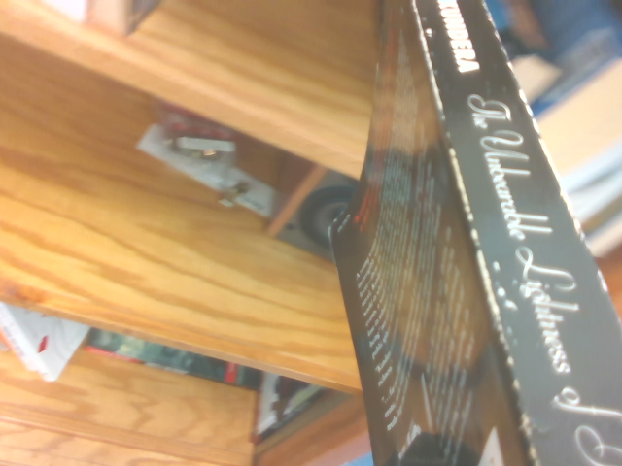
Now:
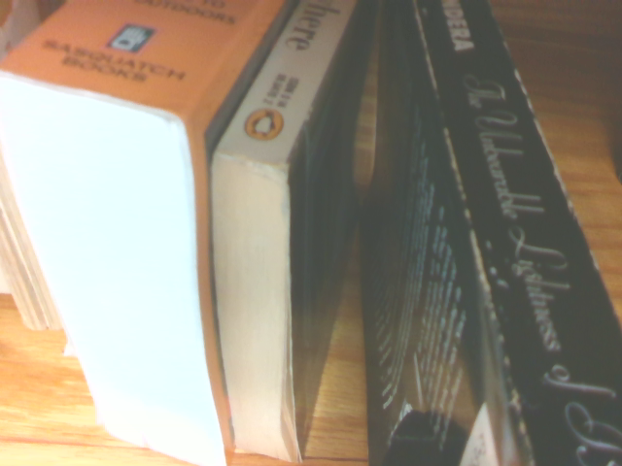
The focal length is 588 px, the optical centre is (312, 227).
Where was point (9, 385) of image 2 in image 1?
out of view
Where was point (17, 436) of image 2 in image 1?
out of view
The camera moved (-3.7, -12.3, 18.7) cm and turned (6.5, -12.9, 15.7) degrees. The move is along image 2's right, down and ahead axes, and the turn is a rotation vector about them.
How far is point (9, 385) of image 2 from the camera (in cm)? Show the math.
Same point in image 1: out of view, so can't triangulate
Depth ≈ 23.0 cm
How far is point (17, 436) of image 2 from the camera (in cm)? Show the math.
Same point in image 1: out of view, so can't triangulate
Depth ≈ 21.7 cm
